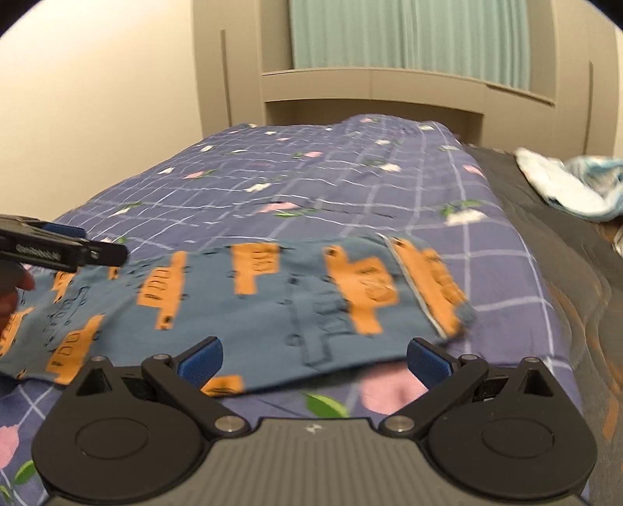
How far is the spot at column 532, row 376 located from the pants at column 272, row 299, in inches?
7.3 in
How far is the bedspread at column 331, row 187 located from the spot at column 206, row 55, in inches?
73.6 in
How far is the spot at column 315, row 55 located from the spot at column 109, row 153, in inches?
61.3 in
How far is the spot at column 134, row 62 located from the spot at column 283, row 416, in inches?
74.8 in
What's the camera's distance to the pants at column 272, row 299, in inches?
8.8 in
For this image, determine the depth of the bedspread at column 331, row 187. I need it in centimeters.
43.2 cm
